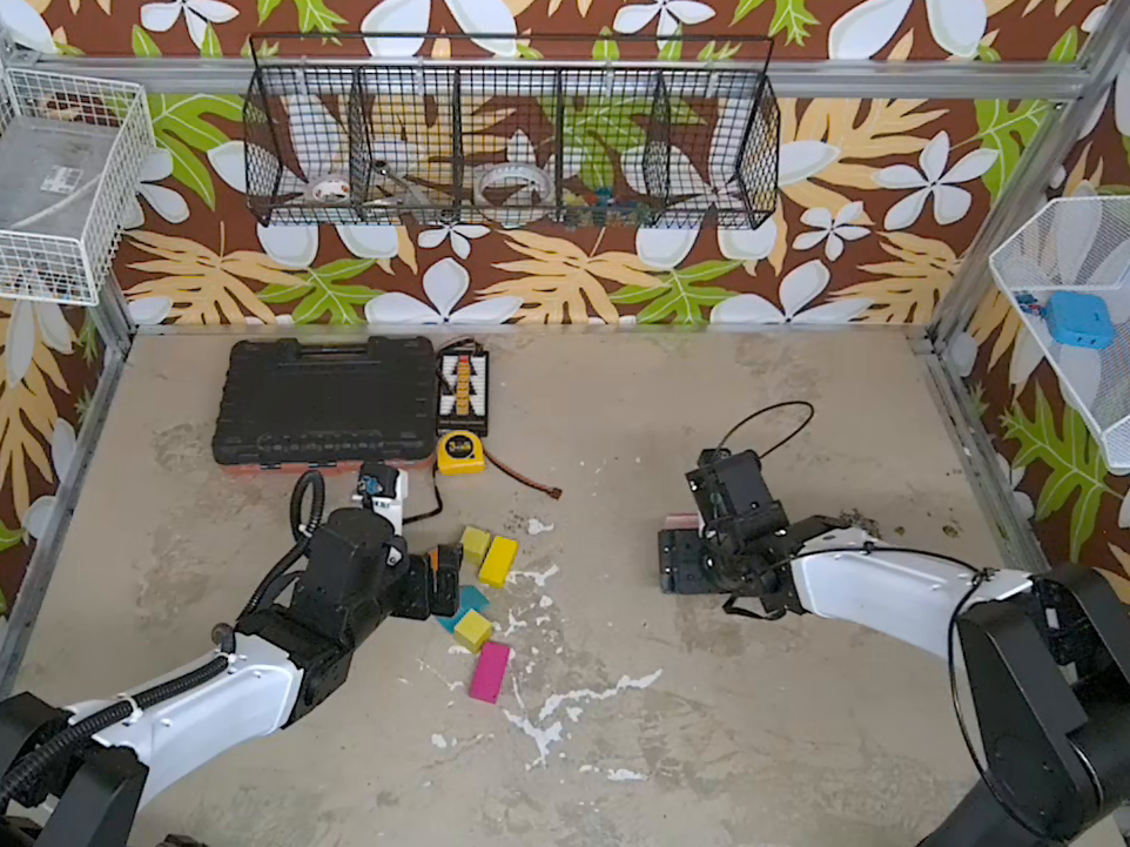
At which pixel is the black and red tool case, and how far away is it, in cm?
(287, 404), 109.7 cm
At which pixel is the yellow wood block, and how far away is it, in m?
(495, 572), 0.976 m
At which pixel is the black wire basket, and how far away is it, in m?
(398, 129), 1.007 m
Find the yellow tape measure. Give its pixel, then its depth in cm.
(459, 451), 106.8 cm
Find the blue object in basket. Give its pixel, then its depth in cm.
(1076, 320), 87.5 cm
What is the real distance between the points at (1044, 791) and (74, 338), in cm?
113.8
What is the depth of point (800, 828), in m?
0.822
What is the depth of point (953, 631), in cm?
50.5
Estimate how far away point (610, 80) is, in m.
0.932
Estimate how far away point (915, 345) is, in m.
1.235
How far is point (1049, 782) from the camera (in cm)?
47.2
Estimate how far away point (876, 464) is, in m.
1.087
